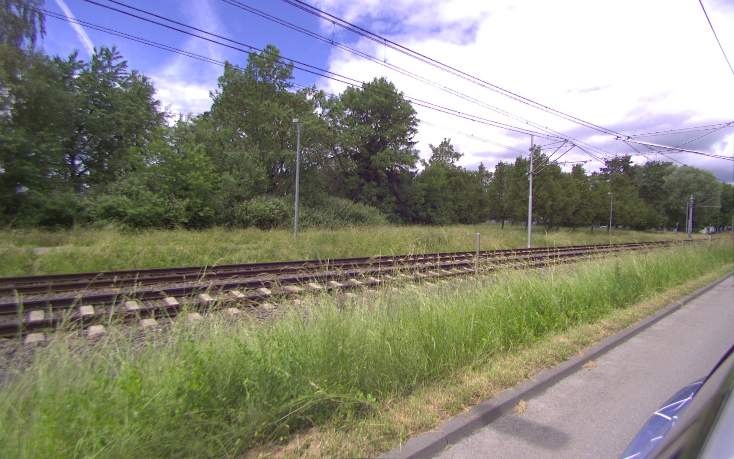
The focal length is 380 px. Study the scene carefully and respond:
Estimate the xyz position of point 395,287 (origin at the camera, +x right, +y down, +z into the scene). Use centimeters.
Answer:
(80, 143, 909)

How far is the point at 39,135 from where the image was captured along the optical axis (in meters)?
18.5

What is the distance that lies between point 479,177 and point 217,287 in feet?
200

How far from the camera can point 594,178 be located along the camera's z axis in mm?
54165

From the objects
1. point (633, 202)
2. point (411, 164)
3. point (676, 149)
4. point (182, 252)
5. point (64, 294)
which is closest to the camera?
point (64, 294)

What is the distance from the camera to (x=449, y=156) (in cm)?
5802

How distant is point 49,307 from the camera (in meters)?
6.29

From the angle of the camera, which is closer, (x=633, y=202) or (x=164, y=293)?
(x=164, y=293)

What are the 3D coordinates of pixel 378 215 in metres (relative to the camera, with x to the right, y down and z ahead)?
(1.68, -0.96, 39.09)

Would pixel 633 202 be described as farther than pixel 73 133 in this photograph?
Yes

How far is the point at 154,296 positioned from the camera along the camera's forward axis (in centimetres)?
725

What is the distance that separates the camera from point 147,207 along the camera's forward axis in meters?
18.9

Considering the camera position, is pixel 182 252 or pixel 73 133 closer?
pixel 182 252

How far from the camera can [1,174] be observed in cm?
1772

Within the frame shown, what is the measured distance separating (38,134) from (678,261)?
27828 mm

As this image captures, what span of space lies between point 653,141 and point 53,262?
1180 inches

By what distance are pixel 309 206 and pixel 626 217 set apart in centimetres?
7002

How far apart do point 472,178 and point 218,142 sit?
48536 millimetres

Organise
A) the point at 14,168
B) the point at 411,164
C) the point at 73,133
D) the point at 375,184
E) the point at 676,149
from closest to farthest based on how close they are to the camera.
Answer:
1. the point at 14,168
2. the point at 676,149
3. the point at 73,133
4. the point at 411,164
5. the point at 375,184

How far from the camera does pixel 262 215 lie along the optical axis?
957 inches

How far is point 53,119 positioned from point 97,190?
423 cm

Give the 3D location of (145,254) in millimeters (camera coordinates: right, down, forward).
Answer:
(-7578, 987, 13306)

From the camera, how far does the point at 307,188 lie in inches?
1244
